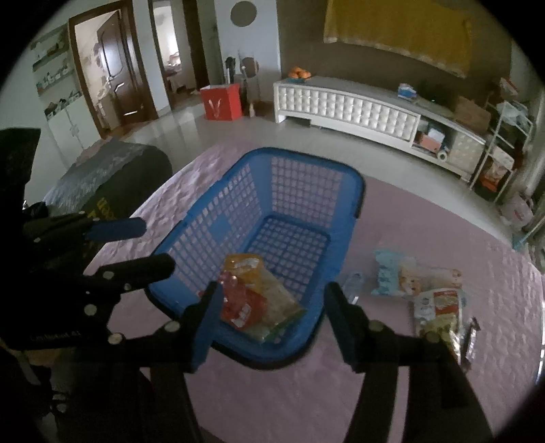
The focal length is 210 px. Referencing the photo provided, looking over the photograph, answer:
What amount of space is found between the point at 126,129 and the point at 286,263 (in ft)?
10.39

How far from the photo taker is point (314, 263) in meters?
0.32

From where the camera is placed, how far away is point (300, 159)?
0.28 m

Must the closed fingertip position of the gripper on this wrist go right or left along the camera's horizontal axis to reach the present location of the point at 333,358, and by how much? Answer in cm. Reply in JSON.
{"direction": "right", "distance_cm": 7.5}

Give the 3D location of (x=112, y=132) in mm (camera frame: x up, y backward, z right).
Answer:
(1534, -2255, -2531)

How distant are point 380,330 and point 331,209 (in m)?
0.26

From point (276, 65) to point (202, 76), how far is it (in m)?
1.81

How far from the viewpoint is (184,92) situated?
2.94 meters

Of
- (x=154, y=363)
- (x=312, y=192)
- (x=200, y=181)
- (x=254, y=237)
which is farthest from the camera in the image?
(x=200, y=181)

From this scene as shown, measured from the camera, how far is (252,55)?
55.43 inches

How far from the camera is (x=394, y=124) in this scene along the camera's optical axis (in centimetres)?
113.2

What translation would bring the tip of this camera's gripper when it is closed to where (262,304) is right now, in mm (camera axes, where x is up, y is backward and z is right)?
(-53, -113, -16)

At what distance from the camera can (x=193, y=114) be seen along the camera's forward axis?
198.0 centimetres

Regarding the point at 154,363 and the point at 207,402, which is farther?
the point at 207,402

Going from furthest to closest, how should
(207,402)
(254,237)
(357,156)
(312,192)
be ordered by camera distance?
(357,156)
(254,237)
(312,192)
(207,402)

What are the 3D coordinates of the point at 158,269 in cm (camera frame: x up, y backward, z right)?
(-2.3, -10.8, -6.9)

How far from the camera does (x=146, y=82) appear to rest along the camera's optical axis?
65.22 inches

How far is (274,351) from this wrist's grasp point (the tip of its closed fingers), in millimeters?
52

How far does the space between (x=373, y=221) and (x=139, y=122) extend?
10.370 ft

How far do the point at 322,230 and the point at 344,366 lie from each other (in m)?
0.22

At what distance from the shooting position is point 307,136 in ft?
4.65

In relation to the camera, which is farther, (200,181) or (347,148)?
(347,148)

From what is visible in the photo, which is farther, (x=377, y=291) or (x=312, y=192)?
(x=312, y=192)

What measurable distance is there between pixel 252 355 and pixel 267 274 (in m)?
0.16

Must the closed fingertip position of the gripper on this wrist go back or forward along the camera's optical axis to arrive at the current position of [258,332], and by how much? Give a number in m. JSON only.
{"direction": "forward", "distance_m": 0.103}

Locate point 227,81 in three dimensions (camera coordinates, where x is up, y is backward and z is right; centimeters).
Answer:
(145.9, -162.5, -45.9)

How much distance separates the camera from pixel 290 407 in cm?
18.7
